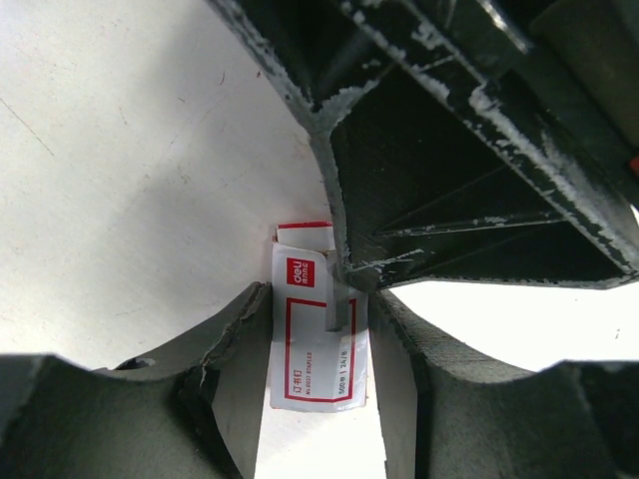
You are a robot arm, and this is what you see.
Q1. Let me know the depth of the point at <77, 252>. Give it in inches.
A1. 5.5

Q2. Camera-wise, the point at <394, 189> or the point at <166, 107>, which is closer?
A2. point at <394, 189>

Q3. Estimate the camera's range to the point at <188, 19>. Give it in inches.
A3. 4.9

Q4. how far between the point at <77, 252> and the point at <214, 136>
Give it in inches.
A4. 2.6

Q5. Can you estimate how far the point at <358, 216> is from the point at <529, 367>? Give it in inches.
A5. 5.4

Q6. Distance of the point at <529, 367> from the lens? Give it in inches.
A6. 6.9

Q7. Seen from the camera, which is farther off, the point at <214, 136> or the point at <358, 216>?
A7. point at <214, 136>

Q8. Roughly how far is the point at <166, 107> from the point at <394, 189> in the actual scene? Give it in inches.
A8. 3.5

